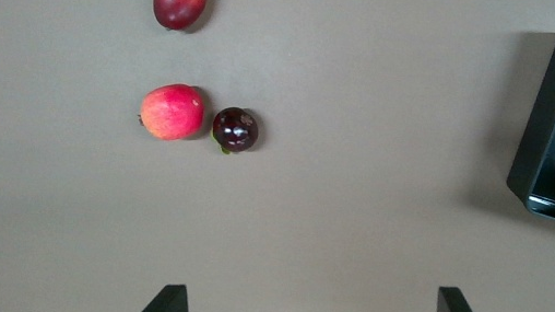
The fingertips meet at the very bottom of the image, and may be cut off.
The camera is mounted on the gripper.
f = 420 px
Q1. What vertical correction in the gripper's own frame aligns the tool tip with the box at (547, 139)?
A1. 0.043m up

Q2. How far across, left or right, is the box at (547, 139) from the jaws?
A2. 0.253m right

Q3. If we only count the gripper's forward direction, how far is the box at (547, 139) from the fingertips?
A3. 0.332m

